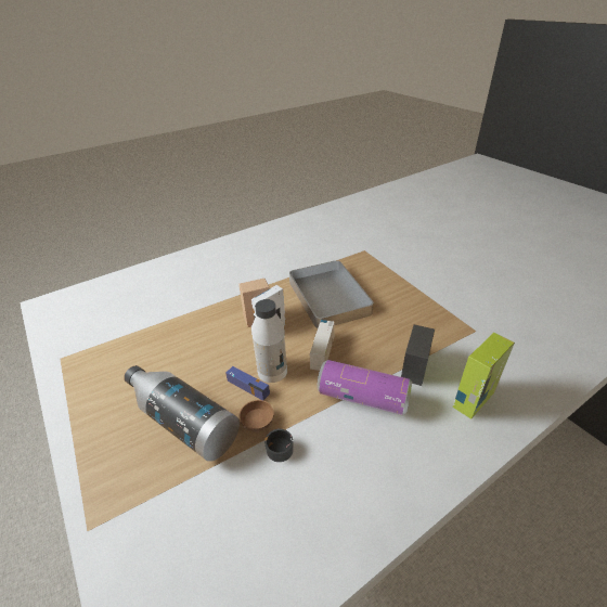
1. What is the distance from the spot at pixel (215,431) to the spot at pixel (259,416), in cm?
9.2
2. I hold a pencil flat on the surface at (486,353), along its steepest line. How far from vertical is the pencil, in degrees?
90
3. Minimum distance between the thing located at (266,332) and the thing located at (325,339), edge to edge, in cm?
3.8
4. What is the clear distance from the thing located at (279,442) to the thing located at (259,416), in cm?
1.4
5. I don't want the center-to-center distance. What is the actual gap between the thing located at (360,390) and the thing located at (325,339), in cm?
1.1
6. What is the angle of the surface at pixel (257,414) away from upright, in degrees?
88
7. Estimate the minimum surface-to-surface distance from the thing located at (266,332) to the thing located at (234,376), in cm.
1.5
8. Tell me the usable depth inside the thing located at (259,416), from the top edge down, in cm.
1.4
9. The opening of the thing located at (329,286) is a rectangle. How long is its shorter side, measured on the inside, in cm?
11.2
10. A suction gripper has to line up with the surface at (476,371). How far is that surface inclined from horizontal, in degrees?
90
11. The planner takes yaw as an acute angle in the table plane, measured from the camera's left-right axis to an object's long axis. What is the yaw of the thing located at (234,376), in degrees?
34
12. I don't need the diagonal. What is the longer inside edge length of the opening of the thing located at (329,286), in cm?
16.3
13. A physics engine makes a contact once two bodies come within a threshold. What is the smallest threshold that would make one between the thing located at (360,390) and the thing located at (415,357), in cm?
2.5
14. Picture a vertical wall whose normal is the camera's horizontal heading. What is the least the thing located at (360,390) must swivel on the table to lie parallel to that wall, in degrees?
19
